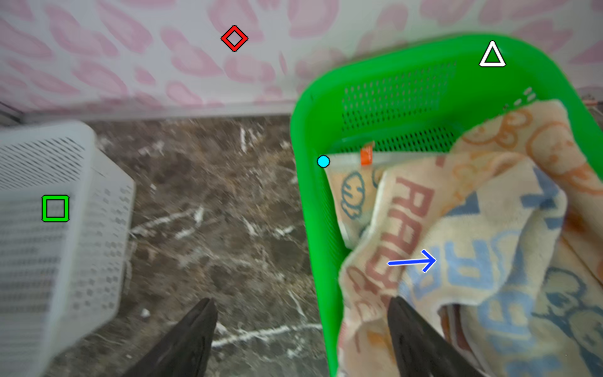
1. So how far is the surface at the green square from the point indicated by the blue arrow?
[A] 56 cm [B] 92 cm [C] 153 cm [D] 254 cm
[A] 56 cm
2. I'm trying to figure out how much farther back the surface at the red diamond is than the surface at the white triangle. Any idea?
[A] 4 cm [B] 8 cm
[A] 4 cm
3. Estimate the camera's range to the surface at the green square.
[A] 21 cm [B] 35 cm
[B] 35 cm
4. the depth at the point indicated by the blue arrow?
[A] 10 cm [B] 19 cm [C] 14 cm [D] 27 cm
[B] 19 cm
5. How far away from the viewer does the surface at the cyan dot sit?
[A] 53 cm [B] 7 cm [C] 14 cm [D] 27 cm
[D] 27 cm
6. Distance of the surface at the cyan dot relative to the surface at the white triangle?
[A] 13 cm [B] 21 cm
[B] 21 cm
